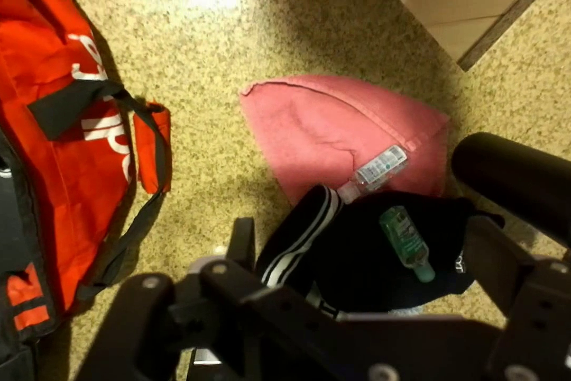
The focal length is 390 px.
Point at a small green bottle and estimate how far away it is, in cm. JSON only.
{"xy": [404, 238], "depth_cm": 49.7}
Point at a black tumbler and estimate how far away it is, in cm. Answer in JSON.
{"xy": [535, 187], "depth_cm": 37.6}
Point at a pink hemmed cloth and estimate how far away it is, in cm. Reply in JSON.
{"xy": [313, 127], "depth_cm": 48.6}
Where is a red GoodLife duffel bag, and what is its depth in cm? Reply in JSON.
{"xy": [77, 214], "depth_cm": 40.3}
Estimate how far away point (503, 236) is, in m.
0.136
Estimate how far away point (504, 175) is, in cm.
42.1
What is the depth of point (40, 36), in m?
0.333
